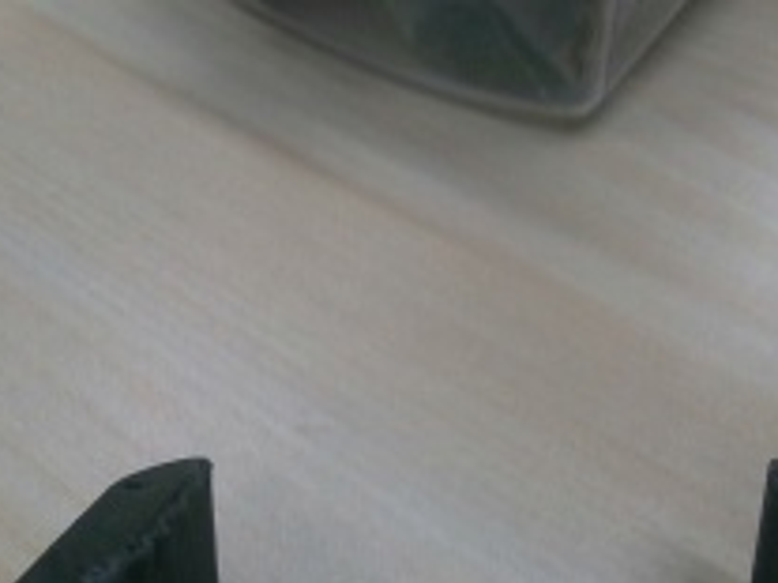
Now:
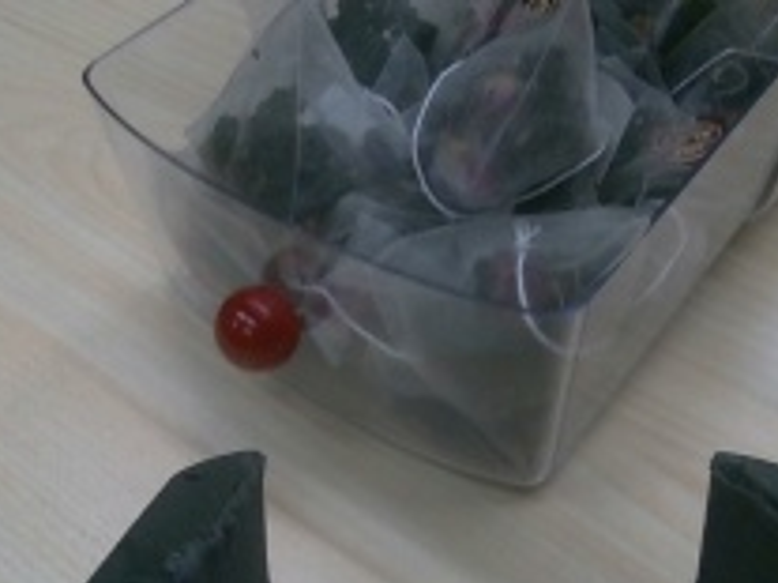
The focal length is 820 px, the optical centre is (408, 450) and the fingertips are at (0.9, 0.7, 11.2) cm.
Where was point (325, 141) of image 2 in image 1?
out of view
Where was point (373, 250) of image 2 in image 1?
out of view
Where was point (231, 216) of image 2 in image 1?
out of view
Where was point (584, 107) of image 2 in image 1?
out of view
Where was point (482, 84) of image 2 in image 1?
out of view
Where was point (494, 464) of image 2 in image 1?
[535, 94]
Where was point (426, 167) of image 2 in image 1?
out of view
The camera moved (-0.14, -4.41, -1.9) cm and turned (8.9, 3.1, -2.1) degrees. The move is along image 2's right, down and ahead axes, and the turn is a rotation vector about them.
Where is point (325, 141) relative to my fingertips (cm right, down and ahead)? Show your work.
In image 1: out of view, so can't triangulate
Depth by eye ≈ 18.1 cm
Right of the camera = (x - centre x) * depth / focal length = (325 - 408) * 18.1 / 820 = -1.8 cm
Down from the camera = (y - centre y) * depth / focal length = (141 - 450) * 18.1 / 820 = -6.8 cm
From the fingertips = (right, down, depth) - fingertips = (-1.8, -6.8, 18.1) - (0.9, 0.7, 11.2) = (-2.7, -7.5, 6.9) cm
Would closing now pinch that exact spot? no
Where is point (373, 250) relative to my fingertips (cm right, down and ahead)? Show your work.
In image 1: out of view, so can't triangulate
Depth by eye ≈ 15.5 cm
Right of the camera = (x - centre x) * depth / focal length = (373 - 408) * 15.5 / 820 = -0.7 cm
Down from the camera = (y - centre y) * depth / focal length = (250 - 450) * 15.5 / 820 = -3.8 cm
From the fingertips = (right, down, depth) - fingertips = (-0.7, -3.8, 15.5) - (0.9, 0.7, 11.2) = (-1.6, -4.5, 4.3) cm
Would closing now pinch that exact spot? no
